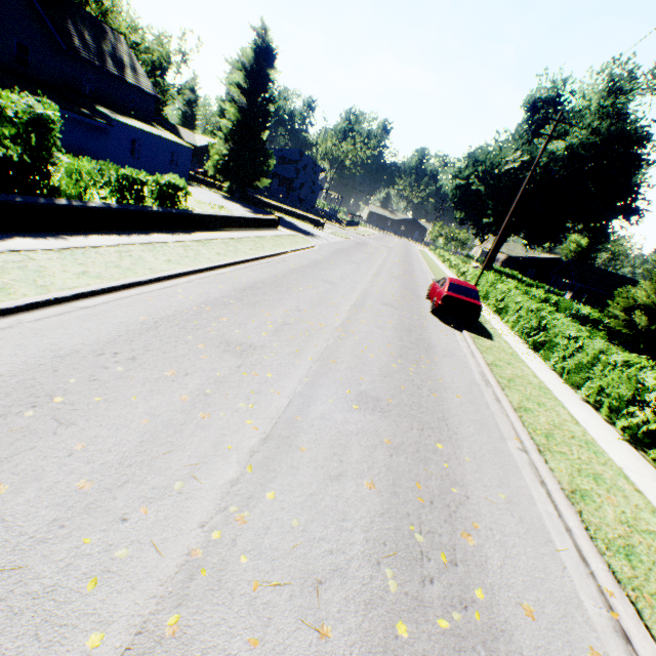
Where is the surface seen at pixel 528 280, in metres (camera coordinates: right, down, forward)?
(33.01, -7.85, 54.03)

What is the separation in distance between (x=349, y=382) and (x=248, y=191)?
54.0 m

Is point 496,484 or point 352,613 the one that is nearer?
point 352,613

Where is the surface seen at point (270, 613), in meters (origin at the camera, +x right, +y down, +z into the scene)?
(-0.46, 2.25, 2.59)

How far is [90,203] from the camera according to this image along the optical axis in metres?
9.43

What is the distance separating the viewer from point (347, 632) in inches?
104

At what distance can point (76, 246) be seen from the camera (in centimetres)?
805

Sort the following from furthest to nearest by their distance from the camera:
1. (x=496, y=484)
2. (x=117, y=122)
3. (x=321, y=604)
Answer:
(x=117, y=122) > (x=496, y=484) > (x=321, y=604)

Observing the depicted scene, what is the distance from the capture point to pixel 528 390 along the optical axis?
913 centimetres

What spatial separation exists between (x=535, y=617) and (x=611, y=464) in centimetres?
493

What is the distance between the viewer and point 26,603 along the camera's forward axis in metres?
2.20

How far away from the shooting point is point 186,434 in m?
3.95

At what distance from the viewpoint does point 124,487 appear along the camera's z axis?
3.12 m

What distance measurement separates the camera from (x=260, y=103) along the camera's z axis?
1339 inches

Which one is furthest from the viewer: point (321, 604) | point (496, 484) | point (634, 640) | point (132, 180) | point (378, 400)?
point (132, 180)

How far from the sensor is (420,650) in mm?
2689

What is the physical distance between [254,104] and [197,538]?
126ft

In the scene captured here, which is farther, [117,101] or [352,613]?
[117,101]

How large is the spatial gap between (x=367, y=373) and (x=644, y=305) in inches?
1113

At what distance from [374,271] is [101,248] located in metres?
15.2

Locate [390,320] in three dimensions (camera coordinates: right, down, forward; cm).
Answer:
(217, -27, 1145)

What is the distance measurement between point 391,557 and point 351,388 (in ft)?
10.2

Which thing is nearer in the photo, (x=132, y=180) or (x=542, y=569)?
(x=542, y=569)
